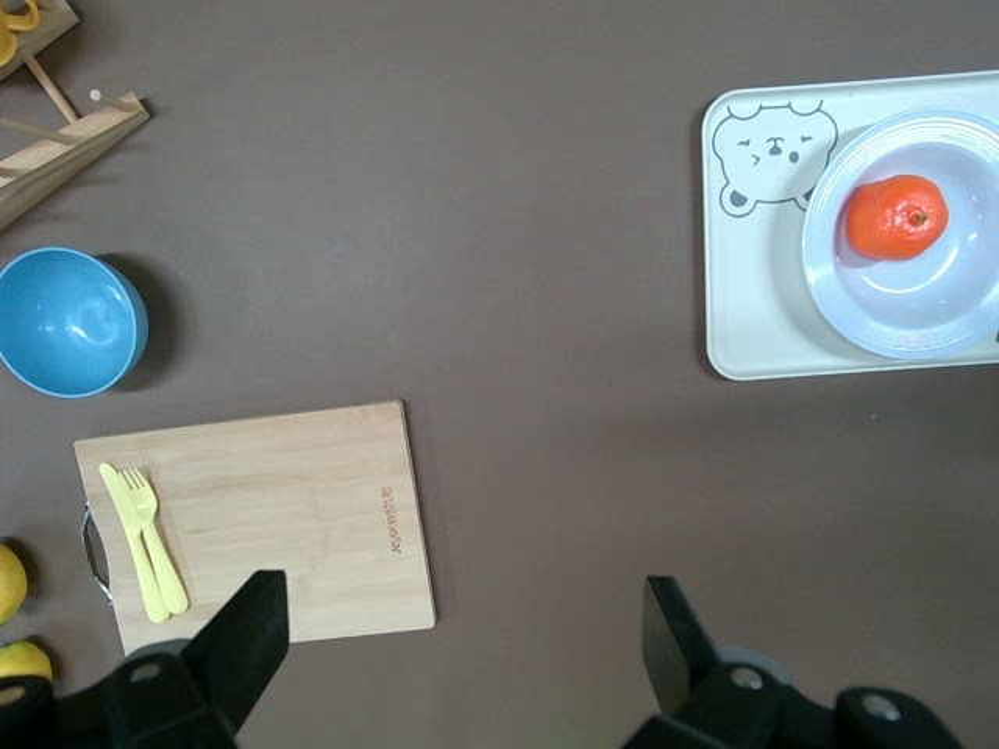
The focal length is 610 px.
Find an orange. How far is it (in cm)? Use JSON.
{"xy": [895, 220], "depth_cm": 51.0}
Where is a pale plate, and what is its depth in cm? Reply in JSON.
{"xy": [921, 322], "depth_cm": 57.7}
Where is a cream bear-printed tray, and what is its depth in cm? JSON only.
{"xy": [750, 312], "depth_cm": 57.9}
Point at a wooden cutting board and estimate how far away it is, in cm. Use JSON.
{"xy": [295, 515], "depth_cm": 60.0}
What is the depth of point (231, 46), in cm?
54.9
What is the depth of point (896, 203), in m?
0.507
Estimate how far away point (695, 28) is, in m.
0.544
